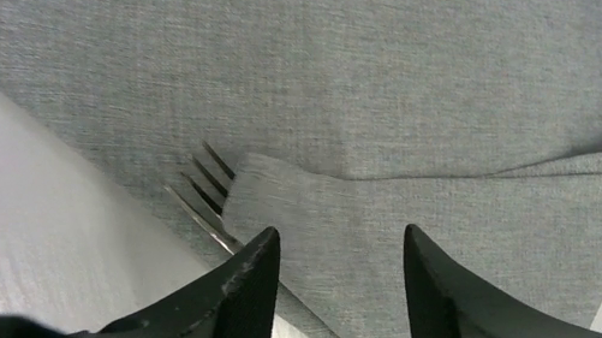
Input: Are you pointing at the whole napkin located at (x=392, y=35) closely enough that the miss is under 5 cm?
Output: Yes
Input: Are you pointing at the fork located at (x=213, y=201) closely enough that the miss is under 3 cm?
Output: No
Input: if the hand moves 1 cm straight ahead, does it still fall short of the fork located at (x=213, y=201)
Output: Yes
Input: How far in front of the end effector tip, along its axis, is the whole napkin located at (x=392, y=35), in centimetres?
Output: 11.8 cm
